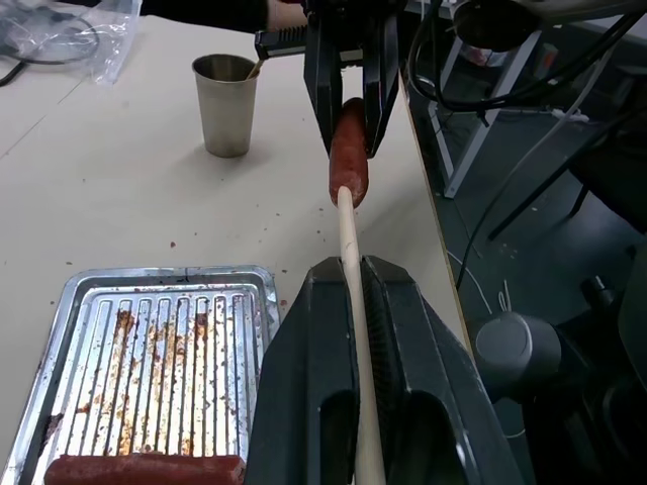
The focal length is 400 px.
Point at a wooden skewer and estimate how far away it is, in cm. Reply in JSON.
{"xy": [369, 464], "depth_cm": 6.4}
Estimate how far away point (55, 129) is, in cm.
40.6
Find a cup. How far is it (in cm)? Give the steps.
Pixel: (225, 90)
Opposite edges: (222, 55), (238, 155)
Size in the image = √((238 - 222)² + (155 - 55)²) = 101 px
Actual size ≈ 9.9 cm
Distance from the camera = focal length × actual size / size in the image = 400 × 9.9 / 101 = 39.2 cm
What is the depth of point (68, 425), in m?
0.22
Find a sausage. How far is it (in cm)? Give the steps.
Pixel: (349, 161)
Opposite edges: (331, 152), (365, 152)
Size in the image = 365 - 331 = 34 px
Actual size ≈ 1.4 cm
Distance from the camera = focal length × actual size / size in the image = 400 × 1.4 / 34 = 16.5 cm
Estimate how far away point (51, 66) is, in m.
0.49
